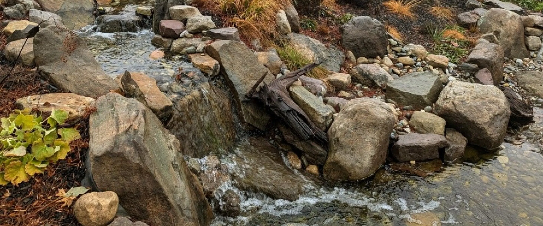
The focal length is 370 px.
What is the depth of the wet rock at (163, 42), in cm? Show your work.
Edge pixels: (151, 39), (171, 44)
Real span ~ 35.0 cm
Span in the image = sqrt((171 - 151)**2 + (44 - 39)**2) = 21 px
Distance = focal length * real span / span in the image = 370 * 35.0 / 21 = 616.7 cm
